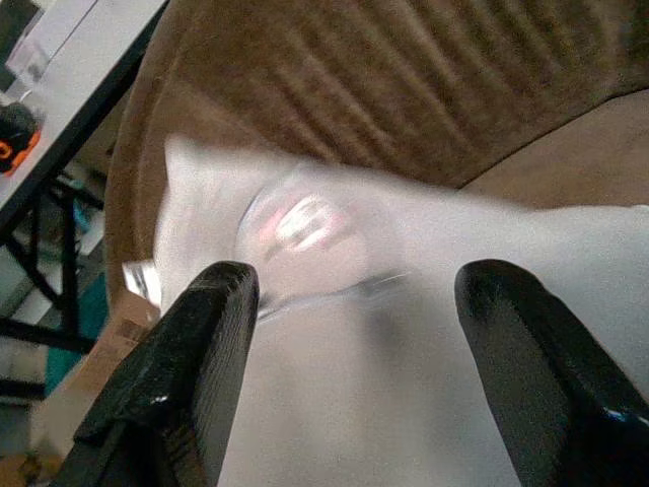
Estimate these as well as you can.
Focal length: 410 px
Input: Depth to the point at (316, 155), please. I need it in mm. Roughly is fine. Format: JSON
Output: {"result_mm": 461}
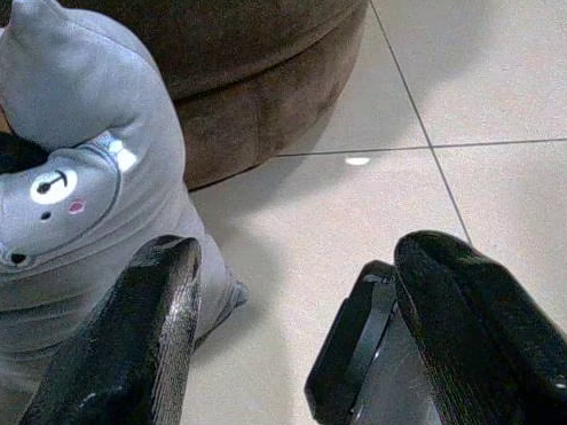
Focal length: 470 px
Input: Depth to the point at (333, 31), please. I need it in mm. Roughly is fine. Format: JSON
Output: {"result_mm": 487}
